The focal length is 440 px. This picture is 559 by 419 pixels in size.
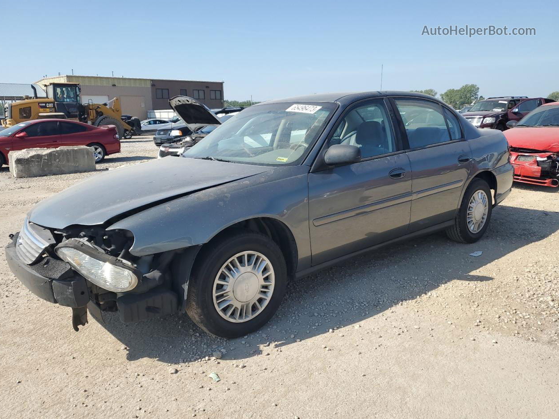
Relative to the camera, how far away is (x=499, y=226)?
5.72 metres

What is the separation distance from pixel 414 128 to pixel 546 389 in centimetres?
258

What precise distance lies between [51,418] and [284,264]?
1.73 metres

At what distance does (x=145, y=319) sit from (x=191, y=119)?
7.87 metres

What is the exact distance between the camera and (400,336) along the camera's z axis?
315cm

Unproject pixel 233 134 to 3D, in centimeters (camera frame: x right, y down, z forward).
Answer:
(-44, -73, 421)

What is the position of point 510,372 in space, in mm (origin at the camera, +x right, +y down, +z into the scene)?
(1443, 1020, 2723)

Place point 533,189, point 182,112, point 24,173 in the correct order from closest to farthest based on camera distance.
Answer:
point 533,189
point 182,112
point 24,173

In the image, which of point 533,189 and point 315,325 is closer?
point 315,325

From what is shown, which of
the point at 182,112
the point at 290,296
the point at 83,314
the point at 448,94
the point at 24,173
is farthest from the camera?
the point at 448,94

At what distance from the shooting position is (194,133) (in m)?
11.1

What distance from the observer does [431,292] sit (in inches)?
151

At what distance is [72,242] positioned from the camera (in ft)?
8.96

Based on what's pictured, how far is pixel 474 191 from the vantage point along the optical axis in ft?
15.8

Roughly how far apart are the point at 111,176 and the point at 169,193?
958 millimetres

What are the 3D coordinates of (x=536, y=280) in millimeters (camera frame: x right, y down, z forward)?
(2381, 655, 4030)

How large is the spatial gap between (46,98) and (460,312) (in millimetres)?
25078

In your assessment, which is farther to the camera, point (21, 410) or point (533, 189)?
point (533, 189)

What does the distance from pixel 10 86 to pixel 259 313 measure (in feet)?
179

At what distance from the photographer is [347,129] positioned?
3.84m

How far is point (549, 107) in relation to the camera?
9.18 meters

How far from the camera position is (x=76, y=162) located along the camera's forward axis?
1238cm

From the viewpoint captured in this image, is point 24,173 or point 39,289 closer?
point 39,289
